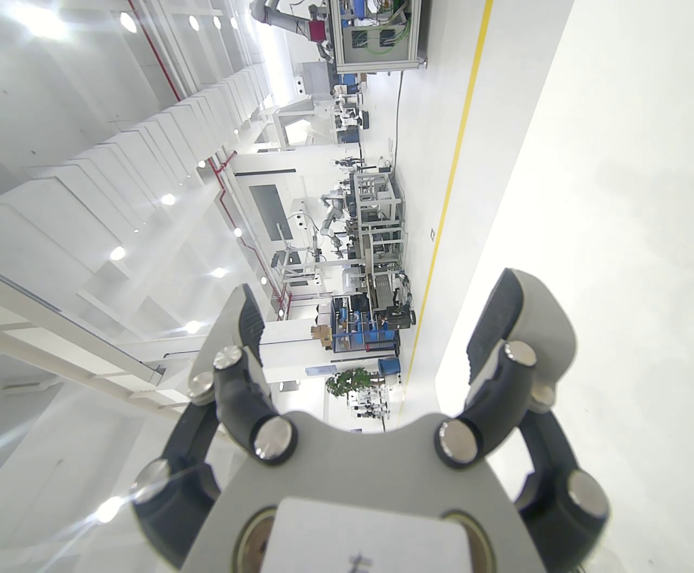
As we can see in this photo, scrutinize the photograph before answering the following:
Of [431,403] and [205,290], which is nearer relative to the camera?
[431,403]

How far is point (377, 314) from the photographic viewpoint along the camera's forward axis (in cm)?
493.3

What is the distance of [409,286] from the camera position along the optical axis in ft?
14.457

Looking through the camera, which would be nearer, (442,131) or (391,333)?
(442,131)

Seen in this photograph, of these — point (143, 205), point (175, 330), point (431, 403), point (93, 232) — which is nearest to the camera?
point (93, 232)

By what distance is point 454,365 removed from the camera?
643mm

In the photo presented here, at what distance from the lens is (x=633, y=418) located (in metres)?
0.205

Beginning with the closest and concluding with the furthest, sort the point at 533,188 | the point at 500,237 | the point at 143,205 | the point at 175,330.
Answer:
the point at 533,188 → the point at 500,237 → the point at 143,205 → the point at 175,330

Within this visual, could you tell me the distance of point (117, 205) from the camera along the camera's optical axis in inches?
106.60

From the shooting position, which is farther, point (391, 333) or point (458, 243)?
point (391, 333)

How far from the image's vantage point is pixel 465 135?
6.367 ft

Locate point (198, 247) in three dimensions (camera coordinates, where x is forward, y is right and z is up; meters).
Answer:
(4.871, -3.425, 0.409)

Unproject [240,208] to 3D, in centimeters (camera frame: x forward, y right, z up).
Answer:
(586.6, -311.0, 146.0)

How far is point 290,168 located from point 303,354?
183.81 inches

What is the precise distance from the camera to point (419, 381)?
4.227m

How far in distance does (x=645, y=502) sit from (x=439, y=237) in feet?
8.630

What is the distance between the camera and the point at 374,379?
20.322ft

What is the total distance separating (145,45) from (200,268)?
11.608 ft

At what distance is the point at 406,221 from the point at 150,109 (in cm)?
406.7

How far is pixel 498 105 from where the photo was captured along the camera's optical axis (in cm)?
148.6

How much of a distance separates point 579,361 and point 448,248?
2347mm

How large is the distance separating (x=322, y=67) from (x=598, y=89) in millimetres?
6799

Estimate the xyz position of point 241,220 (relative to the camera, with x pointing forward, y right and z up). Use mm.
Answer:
(6000, -3167, 1181)
